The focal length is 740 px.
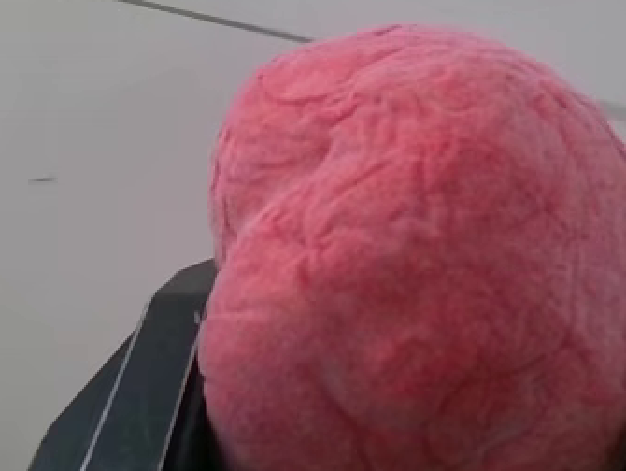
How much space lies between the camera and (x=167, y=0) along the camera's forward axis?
173mm

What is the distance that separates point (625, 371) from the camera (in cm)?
6.4

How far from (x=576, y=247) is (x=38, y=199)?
101 millimetres

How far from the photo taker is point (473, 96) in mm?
65

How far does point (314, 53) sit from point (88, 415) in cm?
4.1

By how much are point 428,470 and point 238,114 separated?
0.127 ft

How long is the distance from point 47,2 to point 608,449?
15.4 centimetres

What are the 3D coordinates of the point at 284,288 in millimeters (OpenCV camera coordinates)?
(-2, 4, 61)

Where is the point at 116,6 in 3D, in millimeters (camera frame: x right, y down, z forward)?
(-45, -52, 170)

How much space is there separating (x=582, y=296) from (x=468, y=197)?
0.044 feet

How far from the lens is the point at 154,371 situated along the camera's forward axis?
0.220ft

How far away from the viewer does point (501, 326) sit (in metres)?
0.06

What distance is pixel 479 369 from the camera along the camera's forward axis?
59 mm

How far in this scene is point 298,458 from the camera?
0.06 metres

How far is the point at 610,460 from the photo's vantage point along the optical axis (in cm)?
6.6

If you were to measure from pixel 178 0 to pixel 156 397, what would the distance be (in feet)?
0.43

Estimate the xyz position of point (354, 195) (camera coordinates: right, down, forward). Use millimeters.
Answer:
(3, -3, 61)

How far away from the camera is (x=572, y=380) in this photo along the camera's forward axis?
0.06 m
